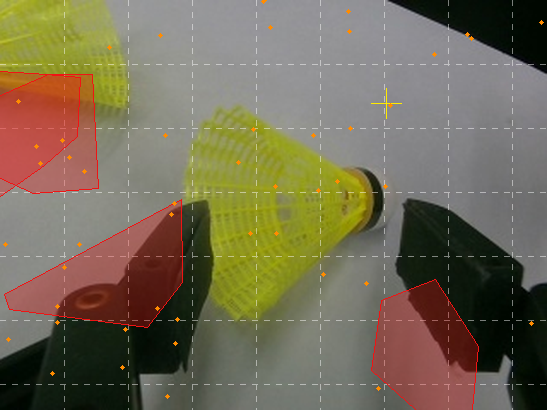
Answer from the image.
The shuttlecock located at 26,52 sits 13.8 centimeters from the camera.
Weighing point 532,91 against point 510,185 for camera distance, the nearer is point 510,185.
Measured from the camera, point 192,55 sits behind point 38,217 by 6.9 centimeters.
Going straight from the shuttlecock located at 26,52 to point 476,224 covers 20.7 centimeters.
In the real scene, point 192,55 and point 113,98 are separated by 5.8 centimeters, point to point.
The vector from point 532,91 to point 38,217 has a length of 30.6 centimeters.
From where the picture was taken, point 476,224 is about 17.9 centimeters away.
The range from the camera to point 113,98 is 16.5 centimeters.
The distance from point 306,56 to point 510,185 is 13.7 centimeters.
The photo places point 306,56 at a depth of 22.6 centimeters.
